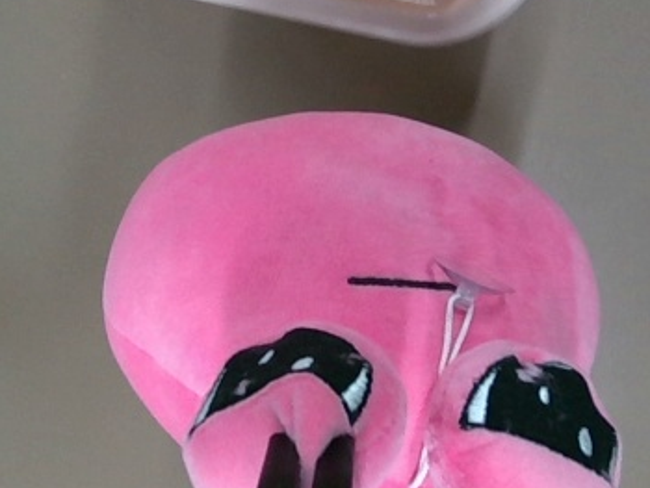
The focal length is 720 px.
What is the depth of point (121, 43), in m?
0.521
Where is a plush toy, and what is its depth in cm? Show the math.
Location: (324, 275)
Opposite edges: (106, 274), (590, 361)
Size in the image = √((590 - 106)² + (361 - 274)²) = 492 px
True size ≈ 15.5 cm
Distance = focal length × true size / size in the image = 720 × 15.5 / 492 = 22.7 cm
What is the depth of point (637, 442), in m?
0.512
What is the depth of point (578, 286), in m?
0.230
